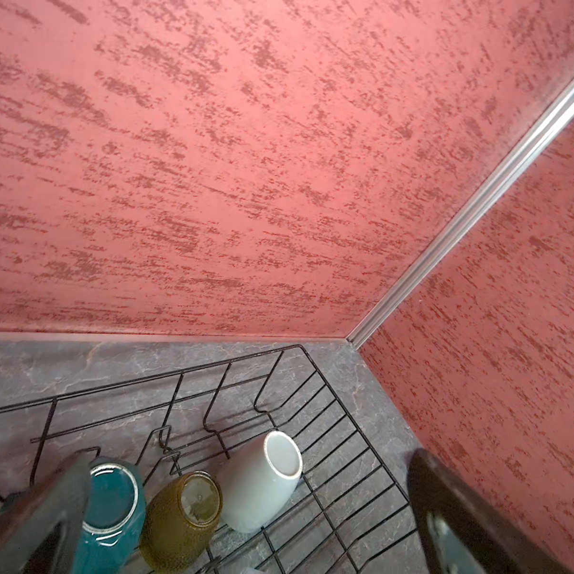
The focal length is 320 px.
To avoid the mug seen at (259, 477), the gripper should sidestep left.
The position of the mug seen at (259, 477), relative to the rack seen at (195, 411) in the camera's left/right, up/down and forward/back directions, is 4 inches to the right, 0 inches down and 6 inches back.
